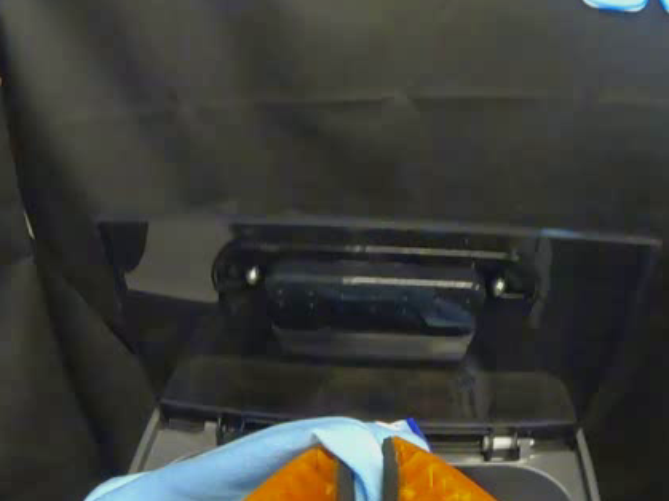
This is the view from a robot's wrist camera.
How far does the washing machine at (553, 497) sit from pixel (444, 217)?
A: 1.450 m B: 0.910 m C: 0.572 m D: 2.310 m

C

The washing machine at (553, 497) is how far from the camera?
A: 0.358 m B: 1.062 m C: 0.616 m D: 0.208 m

A

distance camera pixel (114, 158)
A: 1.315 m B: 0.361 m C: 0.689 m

C

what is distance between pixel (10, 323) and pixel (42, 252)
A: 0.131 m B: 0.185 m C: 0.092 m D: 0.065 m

A

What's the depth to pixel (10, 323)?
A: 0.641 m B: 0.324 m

A

